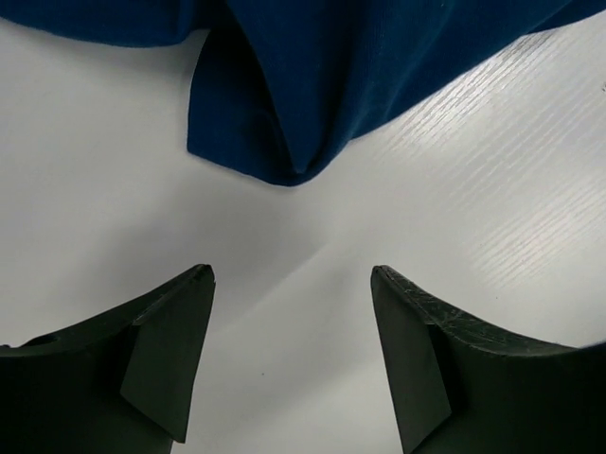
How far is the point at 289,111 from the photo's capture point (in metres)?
0.120

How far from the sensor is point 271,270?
175mm

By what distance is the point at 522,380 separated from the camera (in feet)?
0.158

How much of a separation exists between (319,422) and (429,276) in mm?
117

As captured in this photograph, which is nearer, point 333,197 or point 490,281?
point 333,197

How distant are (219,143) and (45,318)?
4.60 inches

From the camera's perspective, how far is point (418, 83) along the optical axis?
13.8 centimetres

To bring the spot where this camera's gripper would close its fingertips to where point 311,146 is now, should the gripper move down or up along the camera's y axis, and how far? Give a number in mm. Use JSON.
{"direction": "up", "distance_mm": 46}

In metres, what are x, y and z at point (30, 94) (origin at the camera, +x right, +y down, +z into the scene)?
(-0.097, -0.049, 0.129)

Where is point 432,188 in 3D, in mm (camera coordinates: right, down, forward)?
(58, -20, 170)

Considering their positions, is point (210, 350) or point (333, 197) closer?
point (333, 197)

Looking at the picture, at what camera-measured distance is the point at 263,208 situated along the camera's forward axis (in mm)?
161

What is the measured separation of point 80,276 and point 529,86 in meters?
0.211

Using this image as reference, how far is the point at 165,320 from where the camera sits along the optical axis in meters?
0.099

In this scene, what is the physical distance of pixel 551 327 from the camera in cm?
22.5

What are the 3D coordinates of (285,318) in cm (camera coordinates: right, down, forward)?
(-1.0, 4.4, 18.9)

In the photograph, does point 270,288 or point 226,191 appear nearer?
point 226,191

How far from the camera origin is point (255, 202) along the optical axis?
0.522 ft

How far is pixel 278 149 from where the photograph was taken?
0.141 meters

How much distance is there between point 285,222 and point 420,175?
0.064 meters

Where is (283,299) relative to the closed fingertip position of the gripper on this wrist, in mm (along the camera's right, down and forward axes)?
(-5, 17, 34)

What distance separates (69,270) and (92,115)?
0.227 ft

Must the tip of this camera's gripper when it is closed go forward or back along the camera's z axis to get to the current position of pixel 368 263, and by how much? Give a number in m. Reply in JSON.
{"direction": "forward", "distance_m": 0.033}

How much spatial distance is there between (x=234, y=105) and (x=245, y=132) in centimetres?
1.1

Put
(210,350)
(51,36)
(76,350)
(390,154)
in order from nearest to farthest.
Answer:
(76,350), (51,36), (390,154), (210,350)

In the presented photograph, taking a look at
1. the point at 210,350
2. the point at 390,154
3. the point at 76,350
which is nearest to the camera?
the point at 76,350

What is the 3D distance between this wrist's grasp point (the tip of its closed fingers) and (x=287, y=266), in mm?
26
